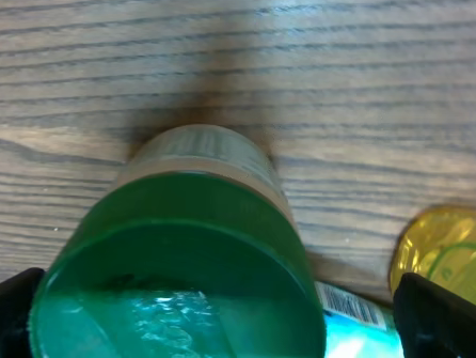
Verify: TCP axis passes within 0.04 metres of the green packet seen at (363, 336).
No
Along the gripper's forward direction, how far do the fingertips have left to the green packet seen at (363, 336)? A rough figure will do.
Approximately 3 centimetres
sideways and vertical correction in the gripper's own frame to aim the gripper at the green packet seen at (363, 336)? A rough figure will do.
Right by 6 centimetres, then down by 6 centimetres
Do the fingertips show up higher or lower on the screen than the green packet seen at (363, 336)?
Higher
